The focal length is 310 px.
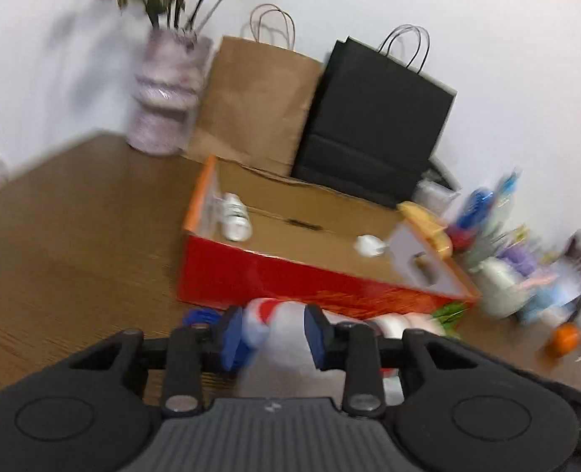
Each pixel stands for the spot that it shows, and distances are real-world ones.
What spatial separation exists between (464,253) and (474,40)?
542mm

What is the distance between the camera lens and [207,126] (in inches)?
22.55

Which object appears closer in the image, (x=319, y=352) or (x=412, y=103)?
(x=319, y=352)

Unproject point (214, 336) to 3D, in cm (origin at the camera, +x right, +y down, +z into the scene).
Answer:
(-2.5, 3.4, 10.0)

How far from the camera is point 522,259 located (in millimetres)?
582

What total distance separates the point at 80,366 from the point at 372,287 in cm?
24.5

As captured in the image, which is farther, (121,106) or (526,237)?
(526,237)

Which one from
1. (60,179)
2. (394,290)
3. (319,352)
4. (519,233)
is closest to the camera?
(319,352)

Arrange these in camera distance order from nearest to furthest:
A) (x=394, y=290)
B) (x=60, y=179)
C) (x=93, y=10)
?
(x=394, y=290), (x=60, y=179), (x=93, y=10)

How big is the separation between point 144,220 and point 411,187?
1.650ft

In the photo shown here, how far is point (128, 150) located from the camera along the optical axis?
1.708ft

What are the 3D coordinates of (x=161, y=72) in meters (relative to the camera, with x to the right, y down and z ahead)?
(-0.219, -0.281, 0.452)

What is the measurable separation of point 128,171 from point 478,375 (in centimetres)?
50.5

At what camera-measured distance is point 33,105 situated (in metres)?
0.533

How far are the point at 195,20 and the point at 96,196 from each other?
0.431 metres

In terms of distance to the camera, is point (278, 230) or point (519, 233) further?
point (519, 233)

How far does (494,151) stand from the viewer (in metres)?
0.697

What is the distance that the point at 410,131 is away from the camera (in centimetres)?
55.3

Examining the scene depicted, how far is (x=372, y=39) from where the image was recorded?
21.90 inches

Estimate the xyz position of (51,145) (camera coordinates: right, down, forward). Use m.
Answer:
(-0.597, -0.230, 0.592)

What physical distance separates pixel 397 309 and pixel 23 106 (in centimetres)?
91.8

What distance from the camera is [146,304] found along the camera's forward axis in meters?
0.240

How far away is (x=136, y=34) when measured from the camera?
0.506 meters
